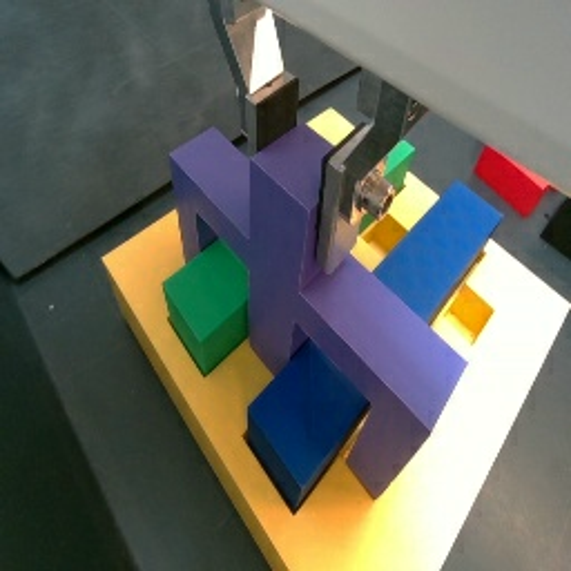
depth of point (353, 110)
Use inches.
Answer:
about 17.3 inches
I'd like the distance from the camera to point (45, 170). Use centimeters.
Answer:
about 28.0 centimeters
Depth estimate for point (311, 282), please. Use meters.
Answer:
about 0.148 meters
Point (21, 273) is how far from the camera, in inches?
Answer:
about 10.9 inches
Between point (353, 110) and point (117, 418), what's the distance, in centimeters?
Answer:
about 37.0 centimeters
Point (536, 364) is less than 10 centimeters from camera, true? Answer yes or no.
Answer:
no
